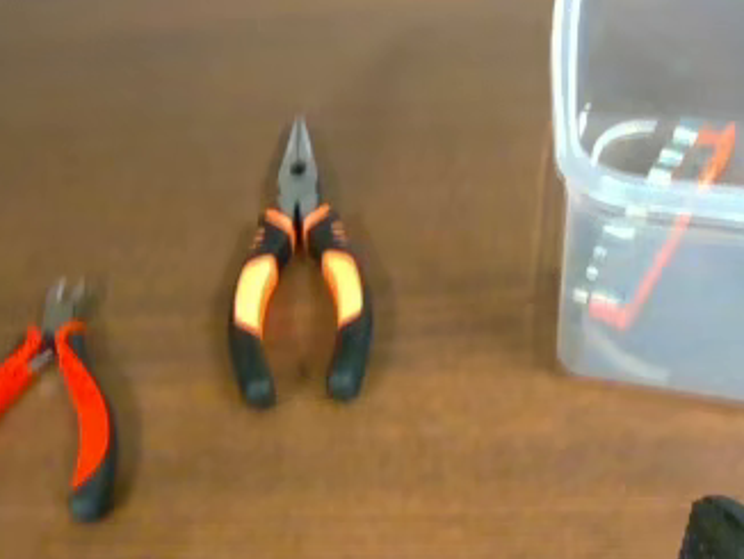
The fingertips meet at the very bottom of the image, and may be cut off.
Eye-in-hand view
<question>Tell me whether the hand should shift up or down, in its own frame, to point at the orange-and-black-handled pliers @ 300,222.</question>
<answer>To aim directly at the orange-and-black-handled pliers @ 300,222, the end effector must shift, in its own frame, down.</answer>
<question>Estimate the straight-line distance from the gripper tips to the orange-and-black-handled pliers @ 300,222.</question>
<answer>The fingertips are 0.231 m from the orange-and-black-handled pliers @ 300,222.</answer>
